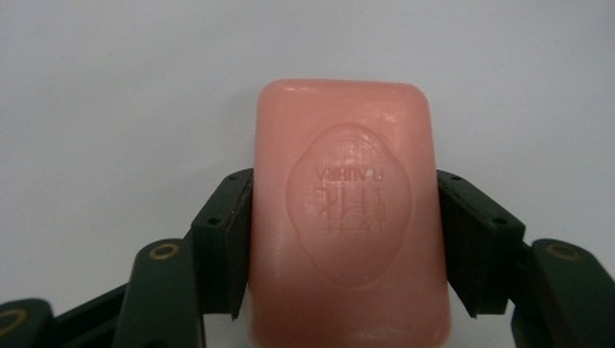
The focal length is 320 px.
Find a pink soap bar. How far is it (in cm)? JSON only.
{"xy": [348, 289], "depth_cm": 7.4}
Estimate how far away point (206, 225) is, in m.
0.067
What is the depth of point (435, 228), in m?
0.080
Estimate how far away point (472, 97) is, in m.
0.126
